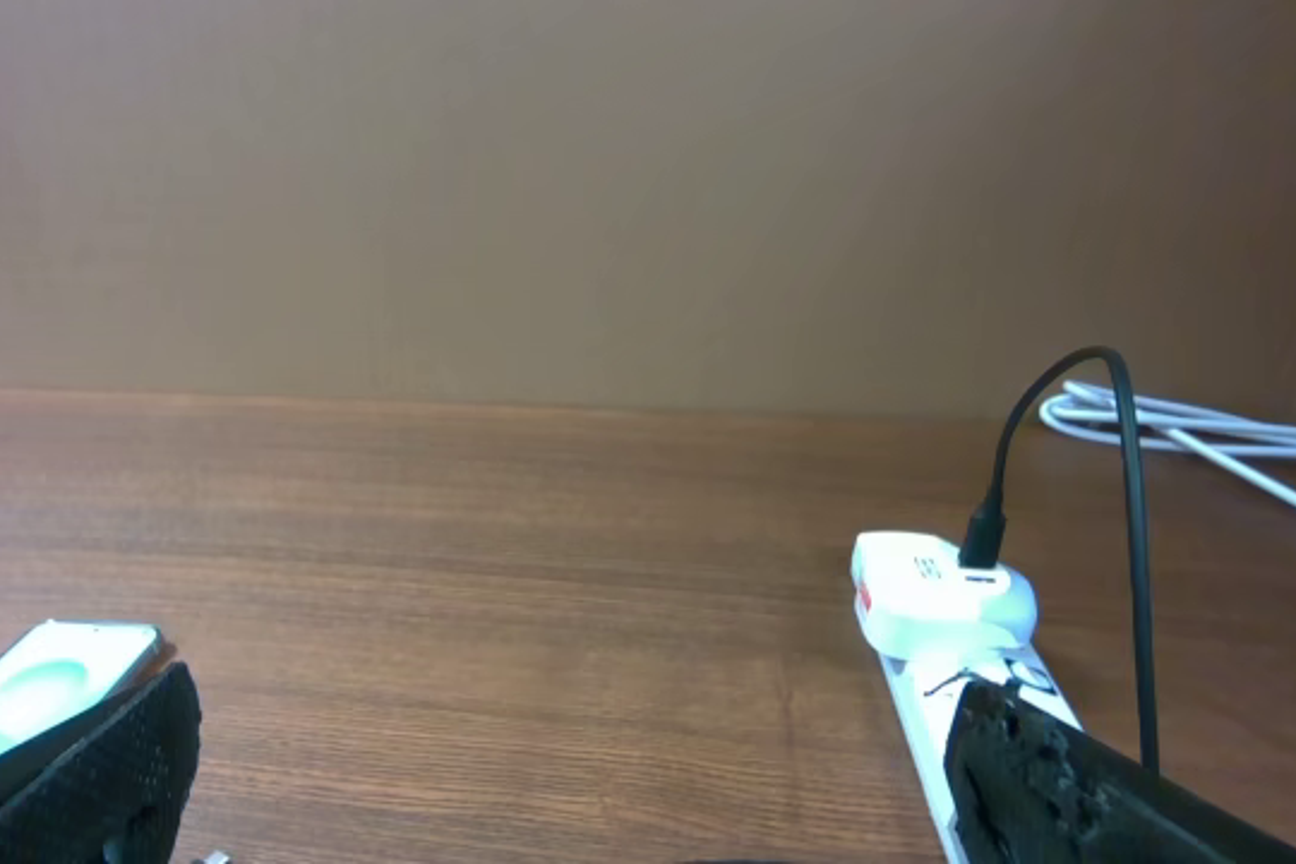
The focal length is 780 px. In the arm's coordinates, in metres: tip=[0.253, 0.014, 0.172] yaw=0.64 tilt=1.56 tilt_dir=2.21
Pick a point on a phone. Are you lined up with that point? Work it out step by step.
Phone: pixel (73, 658)
Going straight down, the gripper lands: below the image
Offset right in the image ~ -0.232 m
Offset up in the image ~ 0.205 m
Image right, in the arm's axes = (cos(yaw), sin(yaw)) = (cos(0.64), sin(0.64)) = (0.802, 0.597)
Image up, in the arm's axes = (-sin(yaw), cos(yaw)) = (-0.597, 0.802)
Move = offset right * image right + offset up * image up = -0.232 * (0.802, 0.597) + 0.205 * (-0.597, 0.802) = (-0.308, 0.026) m
Goal = tip + move = (0.253, 0.014) + (-0.308, 0.026) = (-0.055, 0.040) m
Distance to move = sqrt((-0.308)**2 + 0.026**2) = 0.309 m
Lined up (within 0.02 m)? 0.309 >= 0.02, so no
